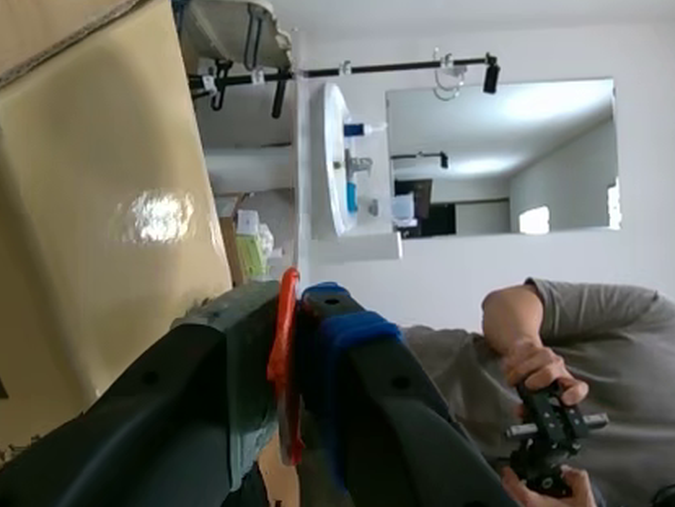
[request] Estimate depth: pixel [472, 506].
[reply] Close to 7 centimeters.
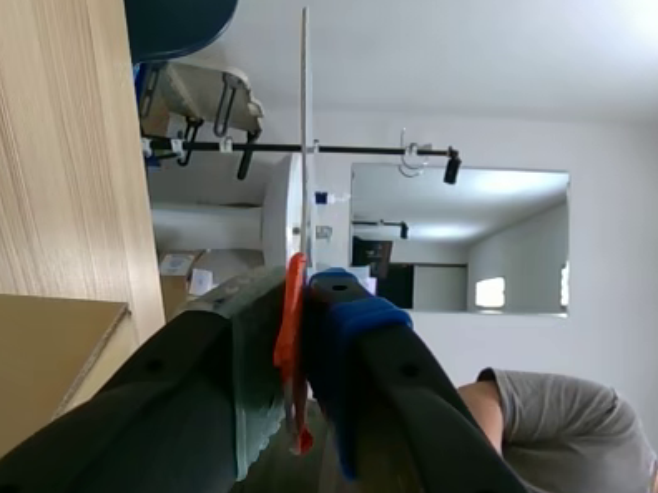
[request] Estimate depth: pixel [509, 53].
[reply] Close to 200 centimeters.
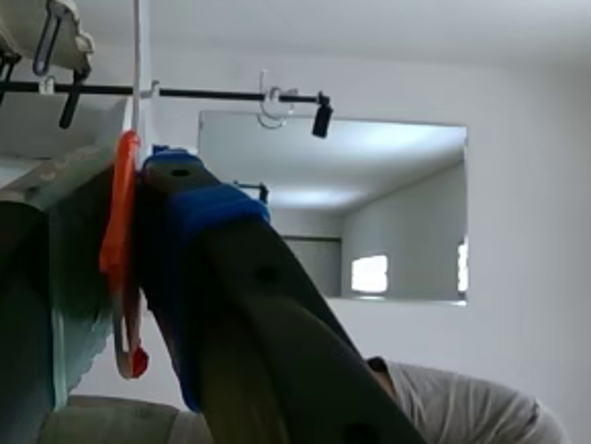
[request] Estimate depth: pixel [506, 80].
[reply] Close to 263 centimeters.
